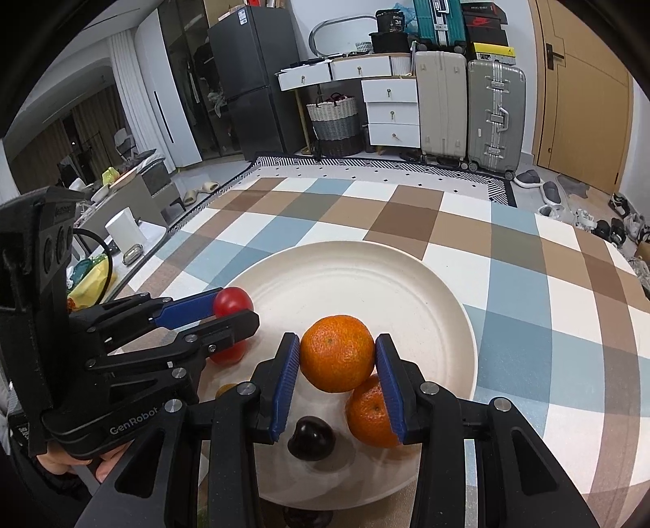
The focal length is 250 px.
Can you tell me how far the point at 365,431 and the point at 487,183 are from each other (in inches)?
63.97

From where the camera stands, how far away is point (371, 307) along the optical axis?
0.645 ft

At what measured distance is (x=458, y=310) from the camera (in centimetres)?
15.4

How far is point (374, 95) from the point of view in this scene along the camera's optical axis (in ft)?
4.406

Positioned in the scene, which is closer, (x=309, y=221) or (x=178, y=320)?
(x=178, y=320)

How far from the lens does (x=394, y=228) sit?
272 millimetres

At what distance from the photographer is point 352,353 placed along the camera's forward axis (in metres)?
0.116

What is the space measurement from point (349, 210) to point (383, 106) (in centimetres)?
157.5

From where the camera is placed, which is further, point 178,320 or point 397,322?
point 397,322

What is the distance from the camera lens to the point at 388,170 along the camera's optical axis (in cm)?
152.6

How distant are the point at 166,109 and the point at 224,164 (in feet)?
4.195

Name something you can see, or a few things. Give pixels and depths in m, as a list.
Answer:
- dark plum (311, 439): 0.116 m
- orange (337, 352): 0.116 m
- plate (406, 284): 0.195 m

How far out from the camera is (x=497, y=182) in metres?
1.260

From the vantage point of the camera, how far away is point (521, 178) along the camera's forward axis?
119.2 centimetres

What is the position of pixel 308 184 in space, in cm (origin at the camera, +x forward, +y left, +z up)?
(39.1, 4.7, 16.2)

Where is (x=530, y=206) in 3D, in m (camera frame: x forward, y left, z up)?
(1.054, -1.102, 0.426)

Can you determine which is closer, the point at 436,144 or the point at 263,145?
the point at 436,144

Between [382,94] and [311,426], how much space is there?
1815 millimetres
